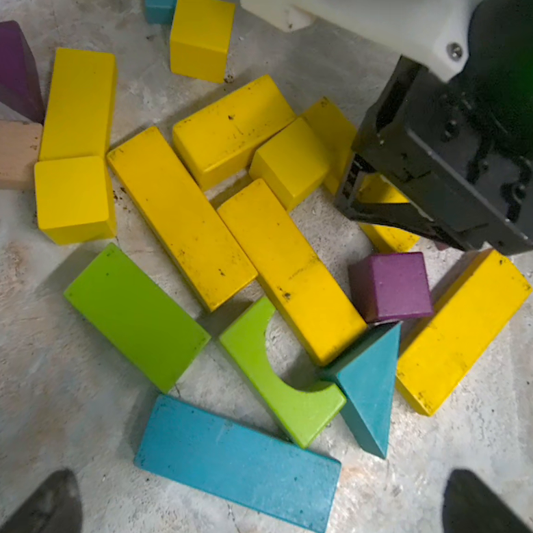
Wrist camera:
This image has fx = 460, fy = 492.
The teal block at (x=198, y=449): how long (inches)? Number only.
3.5

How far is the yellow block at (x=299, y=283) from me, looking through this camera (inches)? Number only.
8.9

